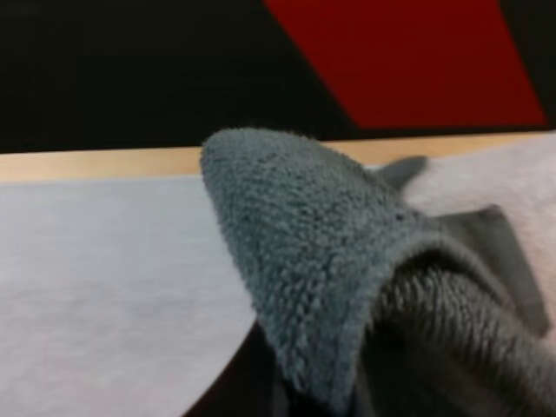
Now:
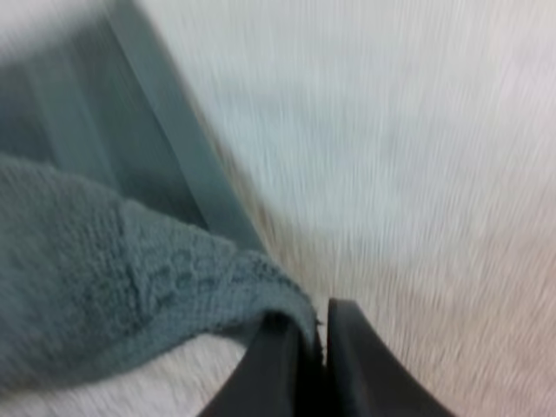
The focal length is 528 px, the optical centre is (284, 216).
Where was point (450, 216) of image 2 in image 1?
out of view
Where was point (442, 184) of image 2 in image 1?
out of view
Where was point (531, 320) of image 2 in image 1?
out of view
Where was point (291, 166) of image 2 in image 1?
out of view
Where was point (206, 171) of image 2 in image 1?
out of view
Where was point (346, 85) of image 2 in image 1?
out of view
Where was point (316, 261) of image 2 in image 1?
out of view
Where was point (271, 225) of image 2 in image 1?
out of view
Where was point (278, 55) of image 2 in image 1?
out of view
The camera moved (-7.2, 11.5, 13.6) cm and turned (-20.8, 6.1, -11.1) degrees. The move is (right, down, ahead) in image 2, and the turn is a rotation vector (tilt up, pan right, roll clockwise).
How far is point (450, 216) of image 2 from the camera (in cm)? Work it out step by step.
In image 1: out of view, so can't triangulate
Depth ≈ 26.4 cm
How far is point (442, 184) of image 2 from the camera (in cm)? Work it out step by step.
In image 1: out of view, so can't triangulate
Depth ≈ 26.6 cm
